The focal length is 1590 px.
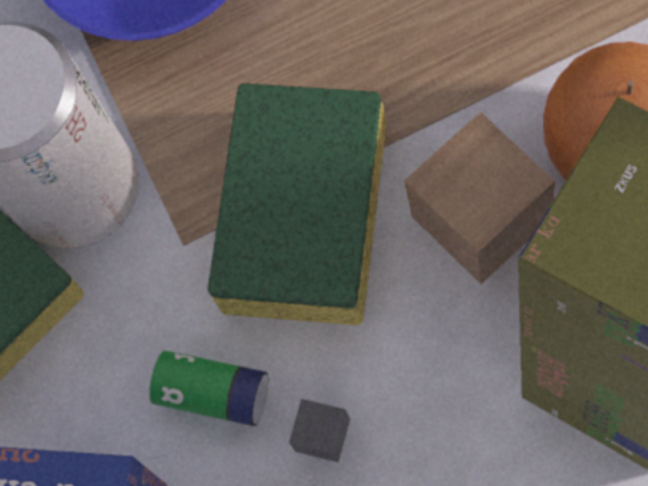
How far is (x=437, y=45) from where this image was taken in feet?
2.618

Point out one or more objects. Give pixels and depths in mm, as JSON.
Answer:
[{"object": "battery", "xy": [209, 388], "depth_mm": 729}, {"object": "sponge", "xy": [299, 203], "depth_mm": 742}, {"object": "cube", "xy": [480, 197], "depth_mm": 719}]

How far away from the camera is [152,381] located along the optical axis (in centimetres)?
73.5

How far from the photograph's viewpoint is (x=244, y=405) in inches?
28.59

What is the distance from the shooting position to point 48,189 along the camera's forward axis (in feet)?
2.337

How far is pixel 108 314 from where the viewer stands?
775mm

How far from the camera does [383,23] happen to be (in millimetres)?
806

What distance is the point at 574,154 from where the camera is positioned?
71.5 centimetres

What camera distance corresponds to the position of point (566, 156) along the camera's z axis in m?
0.719
